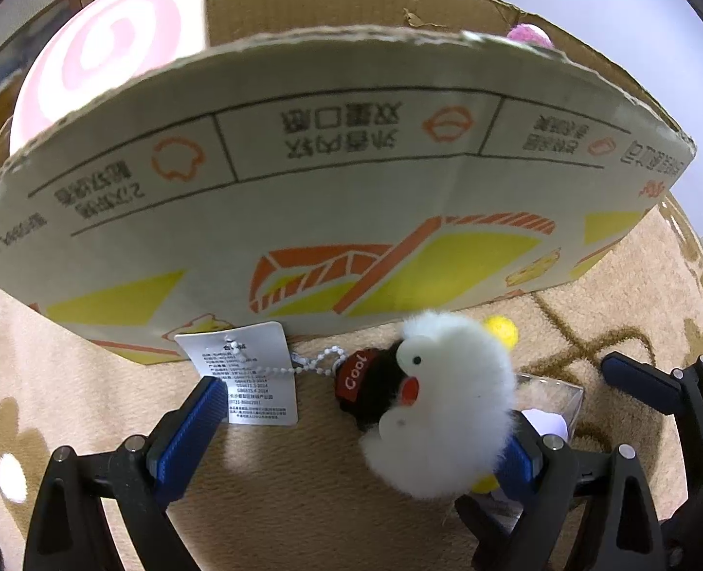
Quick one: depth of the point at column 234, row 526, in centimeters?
roughly 8.3 centimeters

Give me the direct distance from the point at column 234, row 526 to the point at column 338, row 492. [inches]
roughly 1.8 inches

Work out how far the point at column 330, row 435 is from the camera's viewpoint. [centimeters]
roughly 10.5 centimeters

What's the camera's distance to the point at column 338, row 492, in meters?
roughly 0.094 meters

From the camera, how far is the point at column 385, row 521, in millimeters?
roughly 89 millimeters

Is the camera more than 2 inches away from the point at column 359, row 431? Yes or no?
yes

